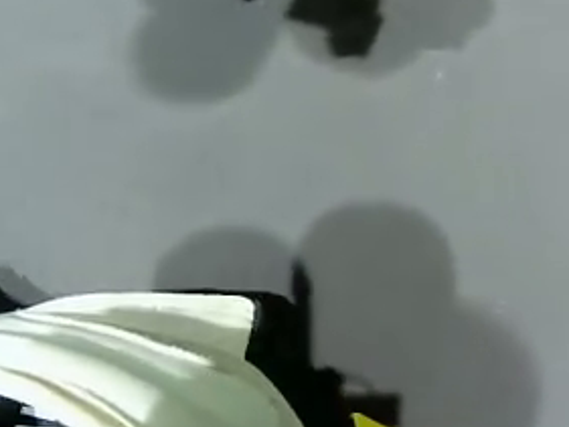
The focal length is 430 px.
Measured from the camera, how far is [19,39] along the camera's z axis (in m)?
0.221

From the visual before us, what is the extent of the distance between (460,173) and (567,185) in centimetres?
6.2

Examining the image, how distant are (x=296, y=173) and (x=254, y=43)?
7.3 cm

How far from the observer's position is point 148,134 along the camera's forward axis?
20.3cm

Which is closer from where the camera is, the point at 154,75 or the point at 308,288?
the point at 308,288

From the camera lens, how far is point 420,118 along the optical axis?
7.69 inches

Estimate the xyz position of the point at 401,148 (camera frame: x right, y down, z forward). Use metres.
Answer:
(0.054, -0.031, 0.193)

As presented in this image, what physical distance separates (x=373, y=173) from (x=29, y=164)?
182 millimetres

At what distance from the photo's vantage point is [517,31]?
0.200 m

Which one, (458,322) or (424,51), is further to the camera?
(424,51)

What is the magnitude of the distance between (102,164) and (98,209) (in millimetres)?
22

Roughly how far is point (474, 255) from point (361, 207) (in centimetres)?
5.8

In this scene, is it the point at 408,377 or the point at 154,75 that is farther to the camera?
the point at 154,75

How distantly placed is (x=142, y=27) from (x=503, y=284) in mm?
229

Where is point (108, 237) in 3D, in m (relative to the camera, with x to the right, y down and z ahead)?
(-0.086, 0.010, 0.196)

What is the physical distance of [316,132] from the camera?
0.647 ft

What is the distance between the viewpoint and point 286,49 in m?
0.205

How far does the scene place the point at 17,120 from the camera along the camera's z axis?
21.1cm

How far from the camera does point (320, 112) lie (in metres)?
0.199

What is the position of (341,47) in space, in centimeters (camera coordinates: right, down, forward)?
(2.7, -8.4, 20.4)

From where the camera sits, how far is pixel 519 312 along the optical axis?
17.8 centimetres
